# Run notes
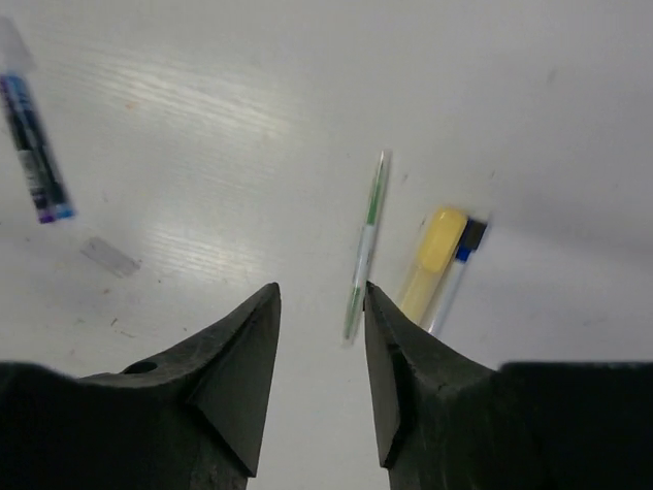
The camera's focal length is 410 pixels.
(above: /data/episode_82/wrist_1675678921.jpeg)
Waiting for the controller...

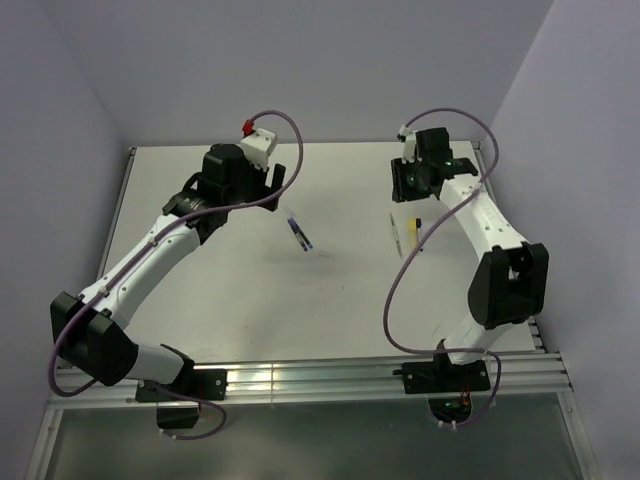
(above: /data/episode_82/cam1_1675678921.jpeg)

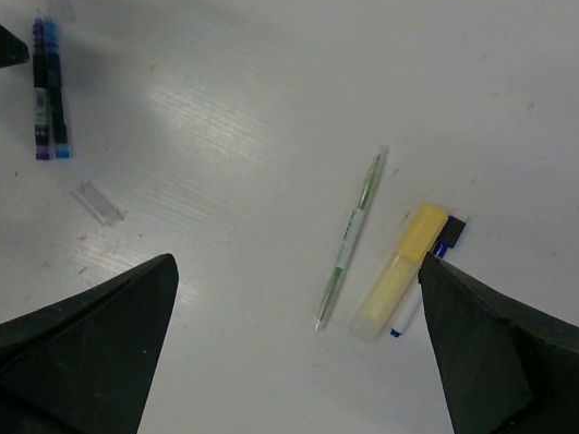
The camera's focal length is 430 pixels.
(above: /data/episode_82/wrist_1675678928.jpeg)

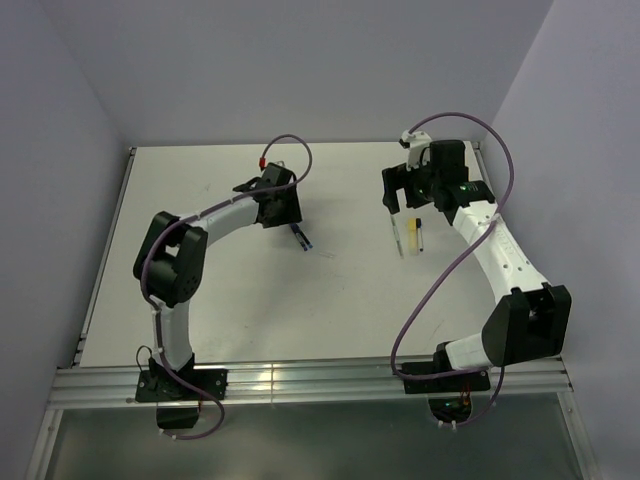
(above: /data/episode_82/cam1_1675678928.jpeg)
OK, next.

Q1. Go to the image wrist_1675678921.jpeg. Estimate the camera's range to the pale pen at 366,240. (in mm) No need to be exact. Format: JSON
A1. {"value_mm": 296}

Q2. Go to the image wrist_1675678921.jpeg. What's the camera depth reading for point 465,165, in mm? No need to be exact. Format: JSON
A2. {"value_mm": 278}

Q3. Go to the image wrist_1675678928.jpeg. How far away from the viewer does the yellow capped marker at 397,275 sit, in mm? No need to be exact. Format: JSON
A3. {"value_mm": 325}

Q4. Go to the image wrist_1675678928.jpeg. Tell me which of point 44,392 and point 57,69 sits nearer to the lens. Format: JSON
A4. {"value": "point 44,392"}

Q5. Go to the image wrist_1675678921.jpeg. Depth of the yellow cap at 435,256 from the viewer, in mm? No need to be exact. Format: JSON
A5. {"value_mm": 279}

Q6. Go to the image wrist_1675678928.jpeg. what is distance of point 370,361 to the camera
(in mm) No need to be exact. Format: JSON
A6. {"value_mm": 339}

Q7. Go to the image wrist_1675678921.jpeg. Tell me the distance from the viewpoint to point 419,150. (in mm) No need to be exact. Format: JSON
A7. {"value_mm": 280}

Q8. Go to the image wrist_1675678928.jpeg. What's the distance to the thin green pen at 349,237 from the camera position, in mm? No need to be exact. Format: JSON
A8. {"value_mm": 337}

